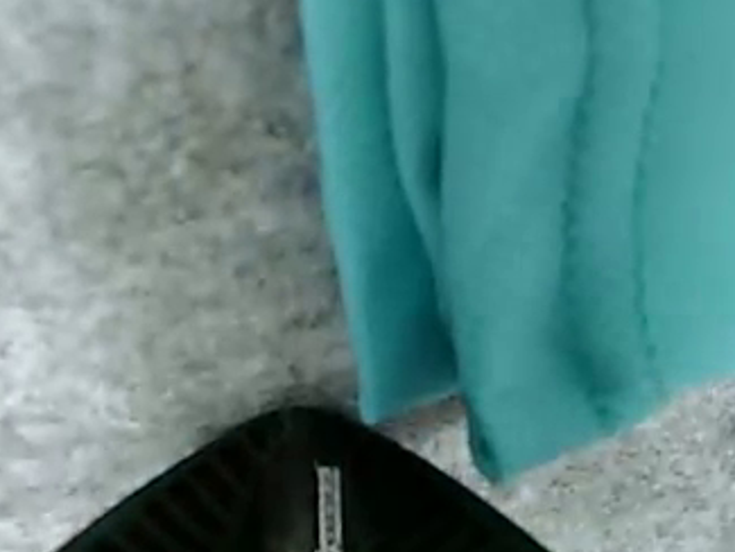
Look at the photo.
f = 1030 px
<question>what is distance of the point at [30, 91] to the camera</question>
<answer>0.090 metres</answer>
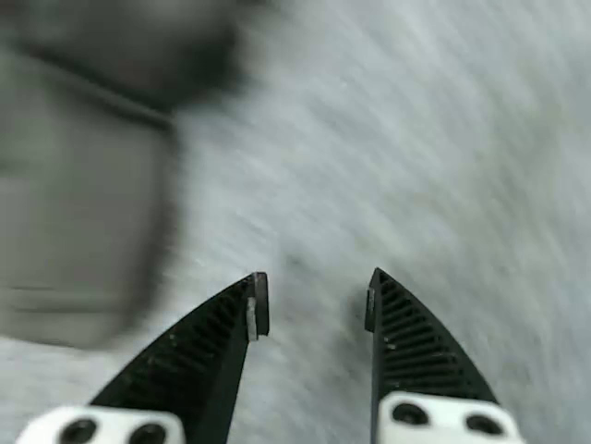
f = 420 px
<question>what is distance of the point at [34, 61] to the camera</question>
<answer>0.127 metres</answer>
